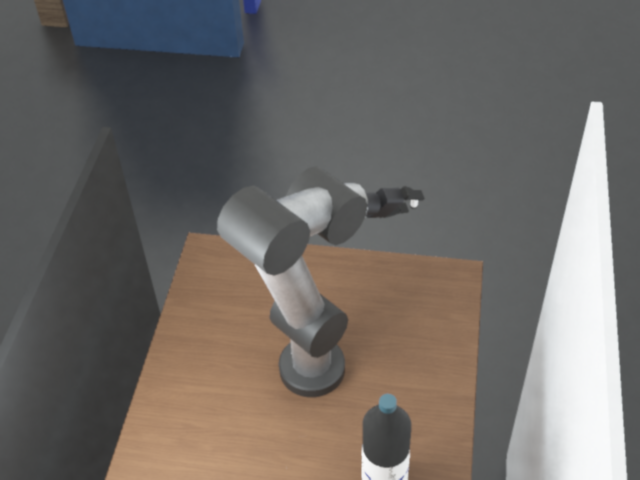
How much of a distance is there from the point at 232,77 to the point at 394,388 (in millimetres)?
2478

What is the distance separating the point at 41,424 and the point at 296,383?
1.709ft

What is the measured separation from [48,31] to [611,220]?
8.955 feet

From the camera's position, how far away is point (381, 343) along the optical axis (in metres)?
2.06

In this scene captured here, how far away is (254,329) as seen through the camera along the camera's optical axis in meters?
2.09

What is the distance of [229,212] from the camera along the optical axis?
61.46 inches

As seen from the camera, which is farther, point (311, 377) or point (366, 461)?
point (311, 377)

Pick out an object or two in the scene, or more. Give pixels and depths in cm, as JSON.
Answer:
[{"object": "bottle", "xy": [386, 441], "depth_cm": 162.4}]

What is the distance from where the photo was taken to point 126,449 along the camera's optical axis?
1.90 metres

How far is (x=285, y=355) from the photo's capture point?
2001mm

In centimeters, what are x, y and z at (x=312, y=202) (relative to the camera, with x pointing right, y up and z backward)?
(-1.4, 6.8, -167.8)

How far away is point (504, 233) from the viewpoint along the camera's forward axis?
3.49m

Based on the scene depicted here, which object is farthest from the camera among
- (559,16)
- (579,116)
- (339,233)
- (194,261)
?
(559,16)

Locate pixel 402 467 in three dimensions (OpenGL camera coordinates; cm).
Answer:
(15.2, -41.8, -170.7)

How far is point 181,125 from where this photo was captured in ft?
12.97

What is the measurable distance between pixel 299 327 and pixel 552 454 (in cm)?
58.3

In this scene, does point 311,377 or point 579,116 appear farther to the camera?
point 579,116

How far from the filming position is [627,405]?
9.776ft
